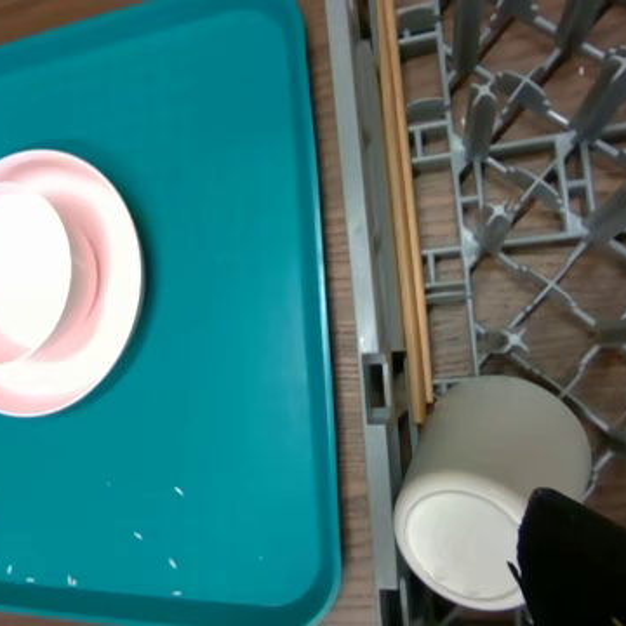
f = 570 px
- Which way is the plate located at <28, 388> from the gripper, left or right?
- Left
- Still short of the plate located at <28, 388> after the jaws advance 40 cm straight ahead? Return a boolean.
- False
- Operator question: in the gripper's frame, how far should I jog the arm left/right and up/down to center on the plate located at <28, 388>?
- 15.5 cm left, then 14.1 cm down
